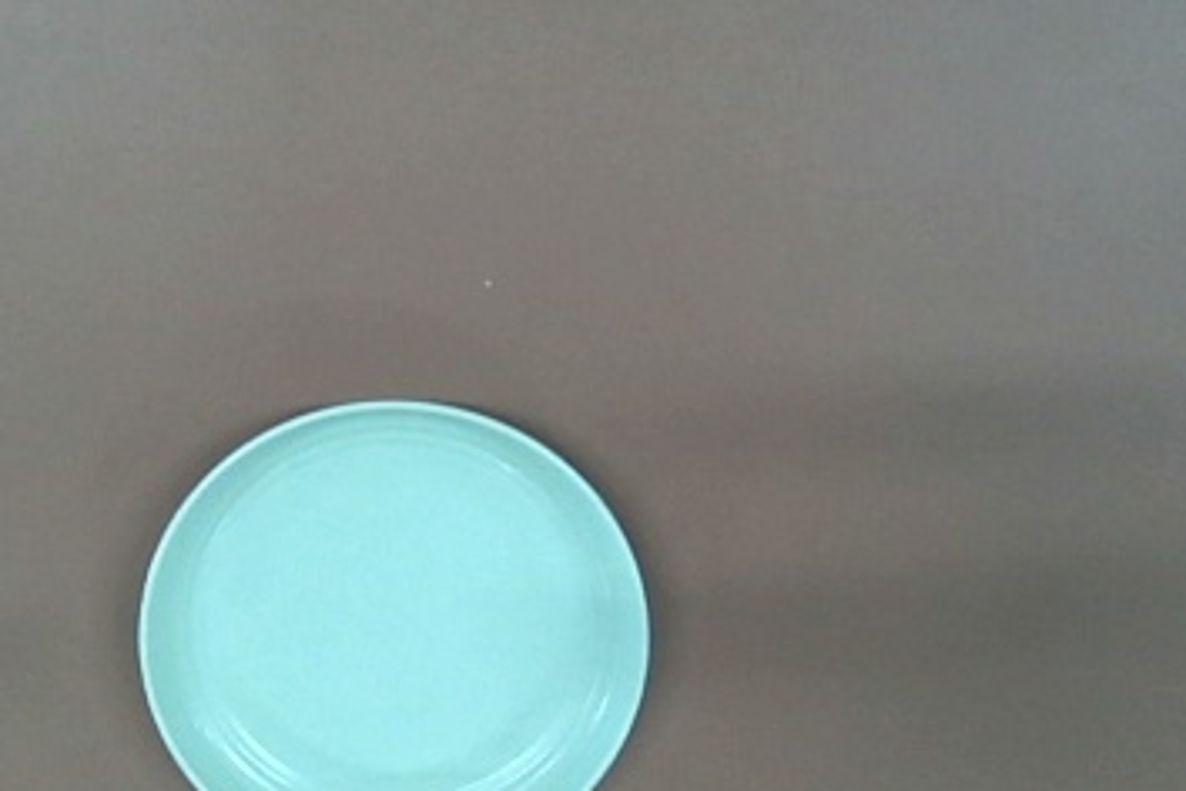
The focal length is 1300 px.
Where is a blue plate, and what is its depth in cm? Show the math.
Location: (393, 604)
Edges: (142, 638), (648, 638)
Apparent size = 648 − 142 = 506 px
Real size ≈ 19.7 cm
Distance from the camera = focal length × real size ÷ apparent size = 1300 × 19.7 ÷ 506 = 50.6 cm
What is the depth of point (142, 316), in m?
0.50
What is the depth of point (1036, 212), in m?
0.49
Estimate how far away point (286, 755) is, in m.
0.53
